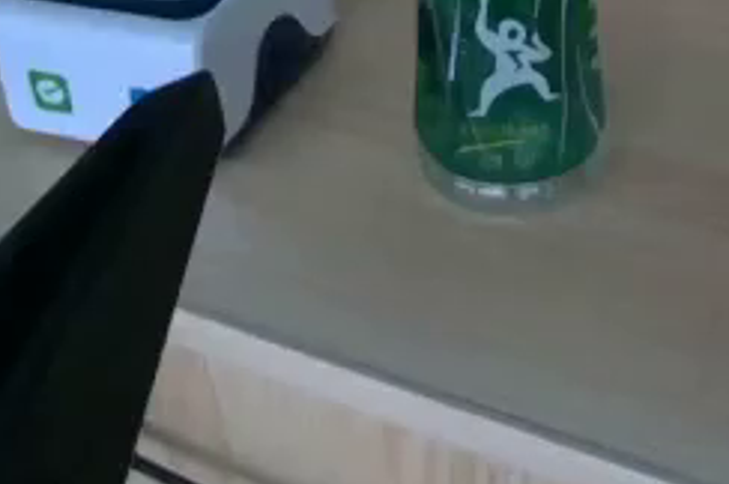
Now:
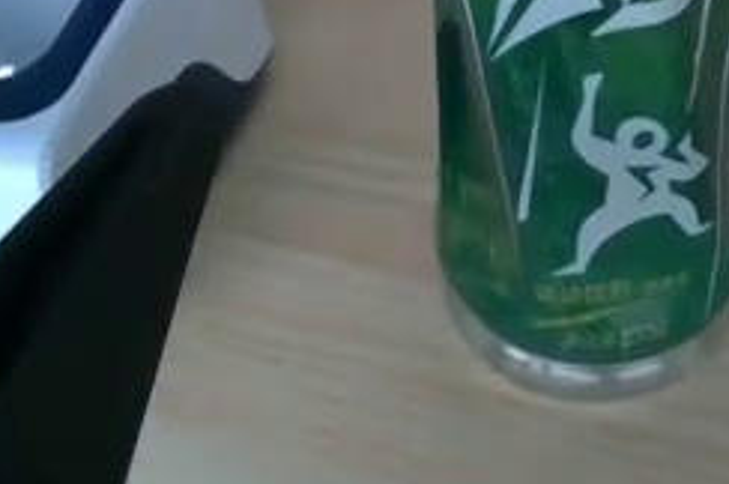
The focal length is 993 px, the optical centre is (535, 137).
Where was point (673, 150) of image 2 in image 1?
[529, 41]
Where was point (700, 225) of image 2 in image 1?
[551, 94]
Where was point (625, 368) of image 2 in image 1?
[515, 189]
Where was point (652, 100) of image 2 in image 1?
[515, 9]
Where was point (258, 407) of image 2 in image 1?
[301, 211]
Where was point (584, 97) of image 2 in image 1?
[480, 5]
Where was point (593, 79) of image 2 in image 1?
out of view
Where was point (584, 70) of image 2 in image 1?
out of view
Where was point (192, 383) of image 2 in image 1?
[264, 197]
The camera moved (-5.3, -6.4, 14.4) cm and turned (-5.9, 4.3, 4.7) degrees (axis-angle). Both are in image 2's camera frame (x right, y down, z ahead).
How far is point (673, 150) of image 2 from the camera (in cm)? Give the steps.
Same point in image 1: (529, 41)
Lens distortion: small
Corrected for the turn = (529, 41) rotated by (5.9, -4.3, -4.7) degrees = (441, -60)
Parallax in x = 441 - 673 = -232 px
Pixels from centre = 441 - 535 = -94 px
Depth = (focal length · move right - pixels from centre · move ahead) / parallax = (993 · (-5.3) - (-94) · 14.4) / (-232) = (-5262.9 - (-1353.6)) / (-232) = -3909.3 / (-232) = 16.9 cm
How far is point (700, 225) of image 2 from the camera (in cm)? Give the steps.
Same point in image 1: (551, 94)
Lens distortion: small
Corrected for the turn = (551, 94) rotated by (5.9, -4.3, -4.7) degrees = (468, -7)
Parallax in x = 468 - 700 = -232 px
Pixels from centre = 468 - 535 = -67 px
Depth = (focal length · move right - pixels from centre · move ahead) / parallax = (993 · (-5.3) - (-67) · 14.4) / (-232) = (-5262.9 - (-964.8)) / (-232) = -4298.1 / (-232) = 18.5 cm
